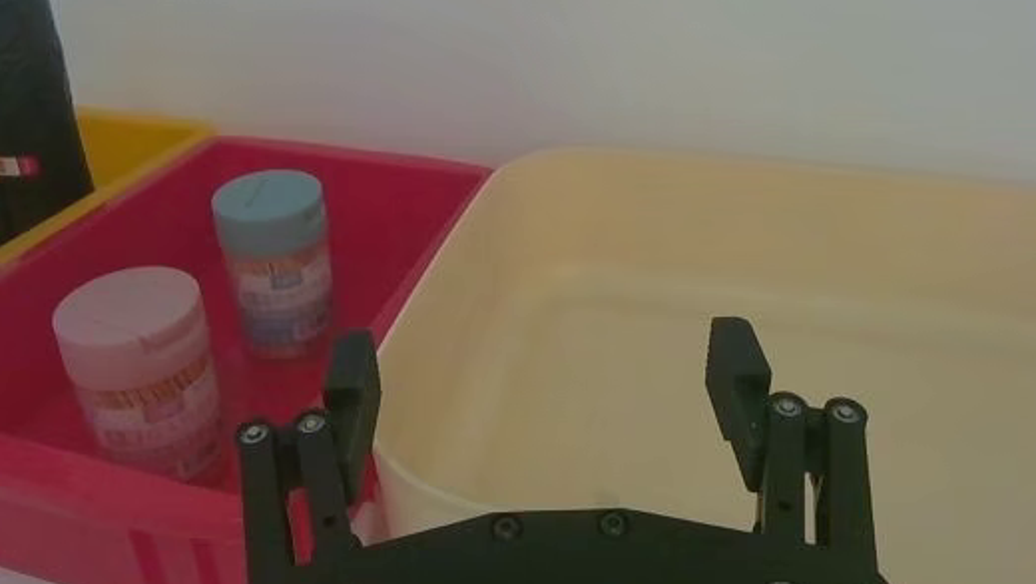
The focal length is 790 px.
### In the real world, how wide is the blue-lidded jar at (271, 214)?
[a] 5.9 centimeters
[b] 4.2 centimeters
b

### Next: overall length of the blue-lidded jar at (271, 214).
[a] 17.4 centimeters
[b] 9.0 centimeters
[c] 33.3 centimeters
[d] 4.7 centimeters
b

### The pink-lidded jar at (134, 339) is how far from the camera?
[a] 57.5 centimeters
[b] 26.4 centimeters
b

